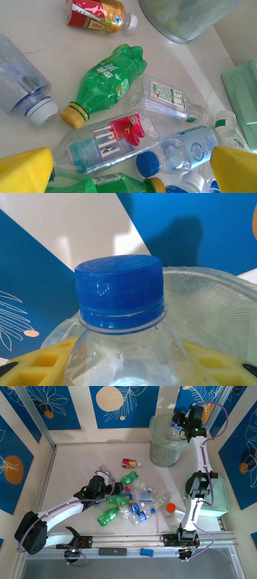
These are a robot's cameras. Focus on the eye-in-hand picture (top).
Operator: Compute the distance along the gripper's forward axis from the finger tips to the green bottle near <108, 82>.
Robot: about 12.4 centimeters
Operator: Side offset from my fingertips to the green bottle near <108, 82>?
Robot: left by 2.9 centimeters
